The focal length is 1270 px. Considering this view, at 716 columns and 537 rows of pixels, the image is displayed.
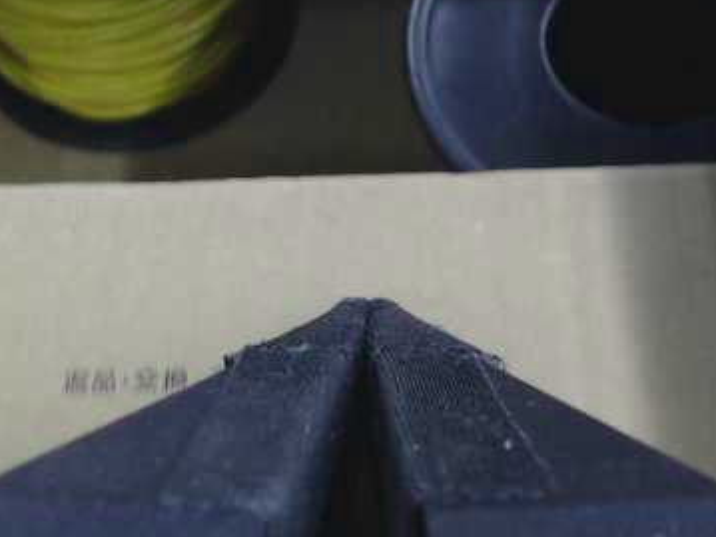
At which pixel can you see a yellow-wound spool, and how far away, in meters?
(102, 18), 0.247 meters

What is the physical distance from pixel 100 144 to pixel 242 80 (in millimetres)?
35

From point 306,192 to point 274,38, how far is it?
0.395ft

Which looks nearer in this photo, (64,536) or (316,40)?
(64,536)

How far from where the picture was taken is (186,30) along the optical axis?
259 mm

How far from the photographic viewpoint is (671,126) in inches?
7.42

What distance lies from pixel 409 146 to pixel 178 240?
0.111 m

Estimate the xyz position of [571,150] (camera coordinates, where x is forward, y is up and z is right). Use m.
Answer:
(0.187, 0.017, 0.031)

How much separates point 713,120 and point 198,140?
0.128 metres

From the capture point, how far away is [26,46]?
257mm

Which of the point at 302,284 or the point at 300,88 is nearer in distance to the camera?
the point at 302,284

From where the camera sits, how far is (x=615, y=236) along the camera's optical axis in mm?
175

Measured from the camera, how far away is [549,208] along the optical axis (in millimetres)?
177

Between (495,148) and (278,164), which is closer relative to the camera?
(495,148)

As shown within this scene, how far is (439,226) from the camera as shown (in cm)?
17.6

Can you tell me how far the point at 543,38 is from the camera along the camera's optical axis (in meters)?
0.197

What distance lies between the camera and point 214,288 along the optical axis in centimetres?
17.3

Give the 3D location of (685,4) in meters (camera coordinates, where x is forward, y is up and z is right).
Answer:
(0.202, 0.042, 0.052)
